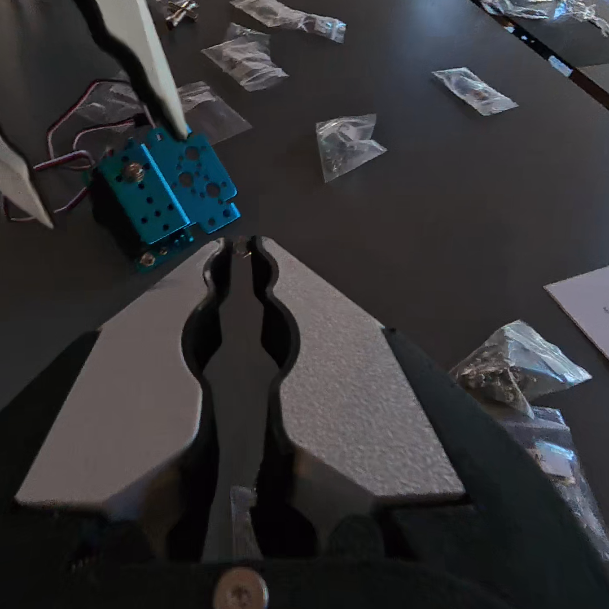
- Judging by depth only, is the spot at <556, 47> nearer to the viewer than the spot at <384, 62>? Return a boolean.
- false
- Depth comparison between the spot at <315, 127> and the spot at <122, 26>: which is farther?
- the spot at <315, 127>
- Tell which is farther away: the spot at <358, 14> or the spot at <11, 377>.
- the spot at <358, 14>
